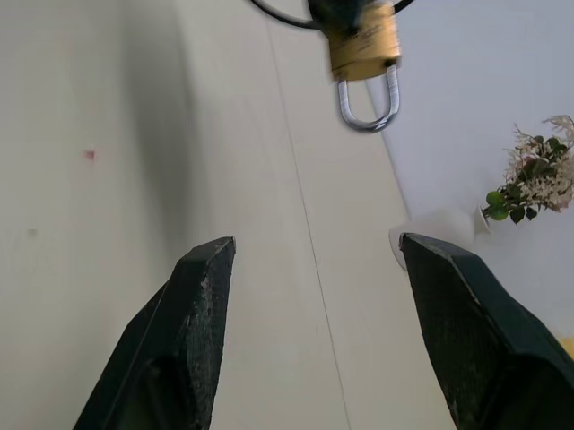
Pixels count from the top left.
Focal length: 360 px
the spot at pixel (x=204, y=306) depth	7 centimeters
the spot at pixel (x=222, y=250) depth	9 centimeters
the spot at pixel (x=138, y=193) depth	23 centimeters
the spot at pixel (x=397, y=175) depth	67 centimeters
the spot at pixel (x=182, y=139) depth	28 centimeters
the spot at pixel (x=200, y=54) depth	35 centimeters
